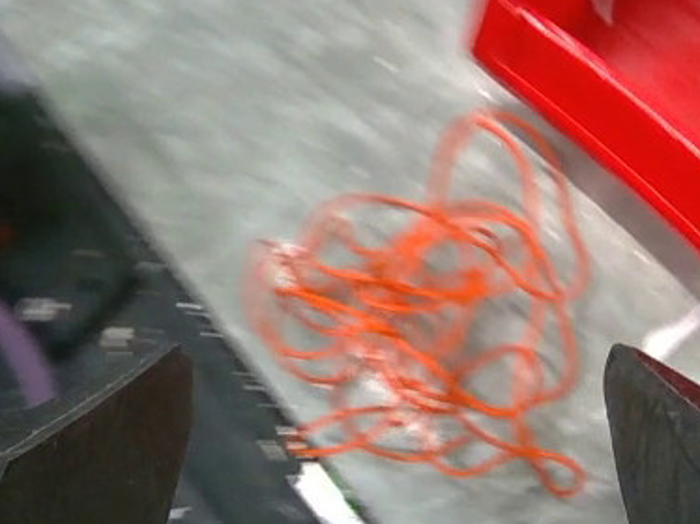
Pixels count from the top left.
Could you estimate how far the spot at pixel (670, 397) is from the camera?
approximately 108 mm
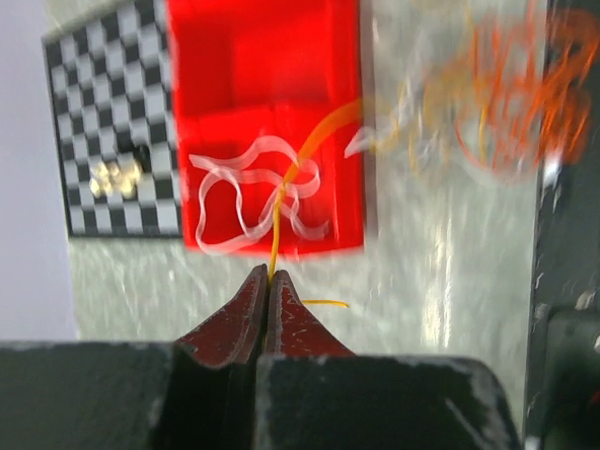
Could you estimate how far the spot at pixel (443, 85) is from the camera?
approximately 341 mm
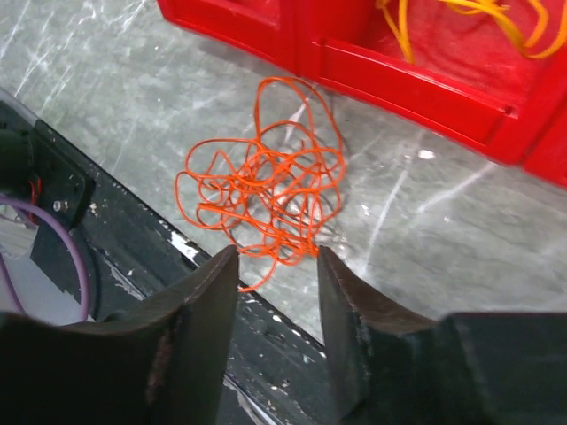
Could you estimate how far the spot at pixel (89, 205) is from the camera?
approximately 321 mm
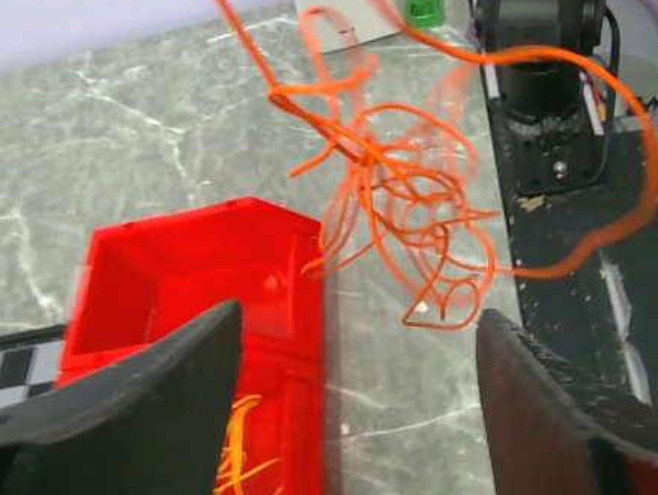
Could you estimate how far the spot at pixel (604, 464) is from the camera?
approximately 62 mm
